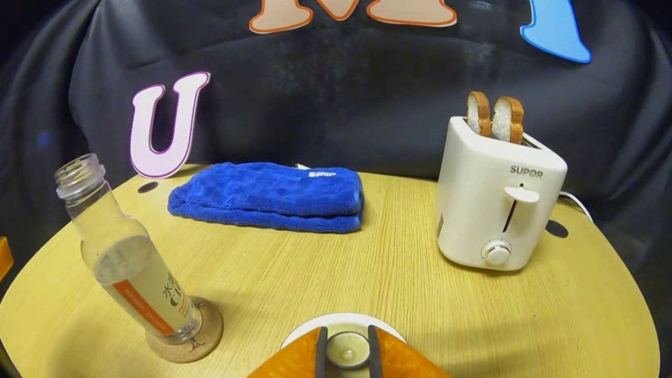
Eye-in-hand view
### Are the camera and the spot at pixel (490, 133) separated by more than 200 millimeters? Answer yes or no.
Yes

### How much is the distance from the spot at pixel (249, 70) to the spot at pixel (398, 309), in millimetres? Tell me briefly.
I get 562 millimeters.

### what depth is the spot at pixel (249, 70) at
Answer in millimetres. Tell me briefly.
It's roughly 493 millimeters from the lens.

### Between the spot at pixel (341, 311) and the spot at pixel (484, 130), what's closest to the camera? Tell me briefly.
The spot at pixel (341, 311) is the nearer one.

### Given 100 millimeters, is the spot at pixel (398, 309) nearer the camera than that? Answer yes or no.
No

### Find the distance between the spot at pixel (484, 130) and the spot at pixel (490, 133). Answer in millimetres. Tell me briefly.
About 9 millimeters.

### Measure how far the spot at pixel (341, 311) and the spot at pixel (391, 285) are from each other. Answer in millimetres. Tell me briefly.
approx 65 millimeters

